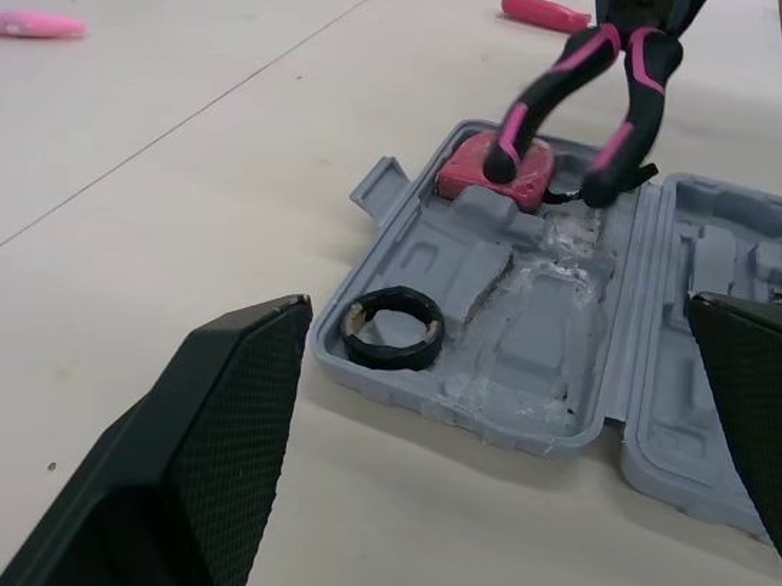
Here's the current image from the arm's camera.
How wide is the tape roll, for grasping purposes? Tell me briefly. 4.3 cm wide.
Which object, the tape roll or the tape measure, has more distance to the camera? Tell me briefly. Farther: the tape measure
